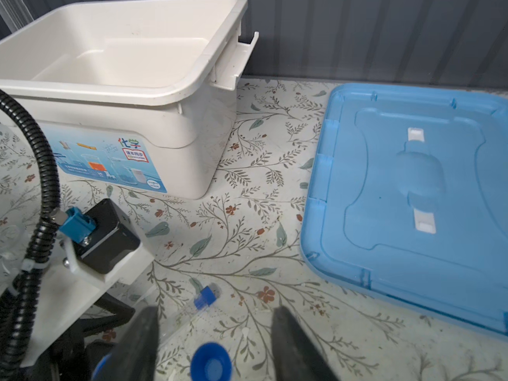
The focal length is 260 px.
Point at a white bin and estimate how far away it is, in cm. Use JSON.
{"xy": [122, 73], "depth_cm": 48.4}
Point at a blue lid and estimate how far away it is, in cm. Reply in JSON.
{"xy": [440, 224], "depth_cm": 28.0}
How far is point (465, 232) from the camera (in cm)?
27.1
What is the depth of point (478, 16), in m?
0.390
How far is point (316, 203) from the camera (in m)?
0.318
